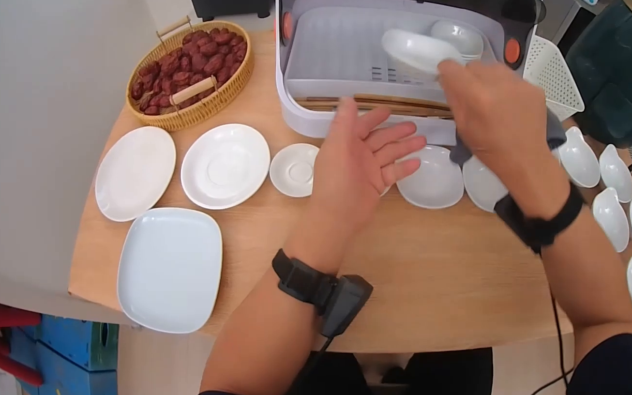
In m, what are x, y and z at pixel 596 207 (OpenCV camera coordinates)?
(0.473, 0.014, 0.334)

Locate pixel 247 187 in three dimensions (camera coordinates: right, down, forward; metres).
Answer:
(-0.097, -0.014, 0.409)

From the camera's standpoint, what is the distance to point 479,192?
1.218ft

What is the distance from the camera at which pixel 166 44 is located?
54.6 cm

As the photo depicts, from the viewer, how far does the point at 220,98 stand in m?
0.474

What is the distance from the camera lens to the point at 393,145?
0.337 meters

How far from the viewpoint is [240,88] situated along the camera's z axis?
49.7 centimetres

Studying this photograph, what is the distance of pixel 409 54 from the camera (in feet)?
1.016

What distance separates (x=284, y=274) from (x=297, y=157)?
0.187m

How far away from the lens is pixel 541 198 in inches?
8.41

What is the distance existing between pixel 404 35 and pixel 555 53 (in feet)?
1.347

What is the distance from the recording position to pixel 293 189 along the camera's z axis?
0.407 m

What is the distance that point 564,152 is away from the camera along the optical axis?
39.0cm

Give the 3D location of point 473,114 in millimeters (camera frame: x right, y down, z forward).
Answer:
(134, -73, 225)

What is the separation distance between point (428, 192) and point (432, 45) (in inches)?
7.57

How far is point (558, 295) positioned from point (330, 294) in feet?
0.858
